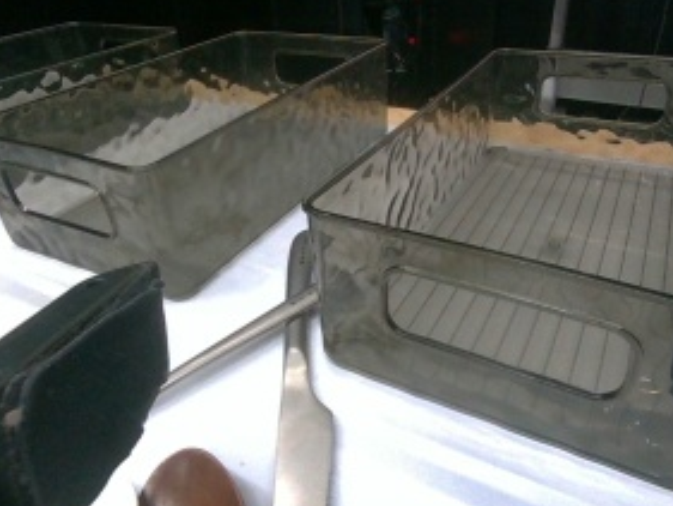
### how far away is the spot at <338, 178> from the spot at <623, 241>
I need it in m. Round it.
Roughly 0.18 m

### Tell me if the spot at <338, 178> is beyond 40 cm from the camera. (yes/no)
No

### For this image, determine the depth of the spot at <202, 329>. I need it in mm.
Roughly 259 mm

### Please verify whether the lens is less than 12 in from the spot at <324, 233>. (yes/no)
Yes

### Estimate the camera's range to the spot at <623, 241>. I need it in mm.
Roughly 288 mm

